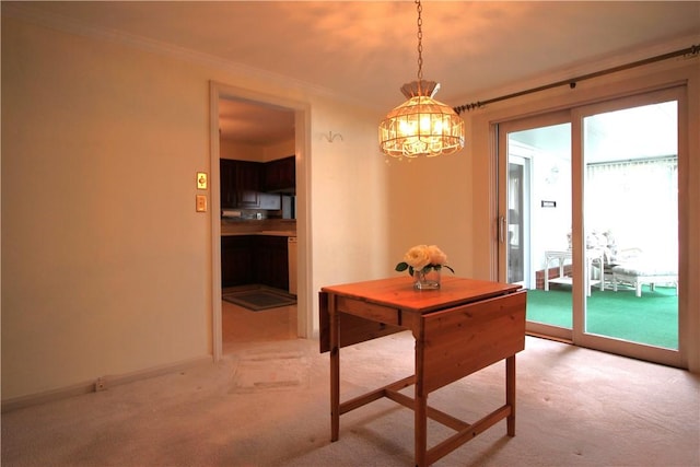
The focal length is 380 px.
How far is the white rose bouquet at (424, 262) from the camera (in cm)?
176.1
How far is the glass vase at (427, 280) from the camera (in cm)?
181.2
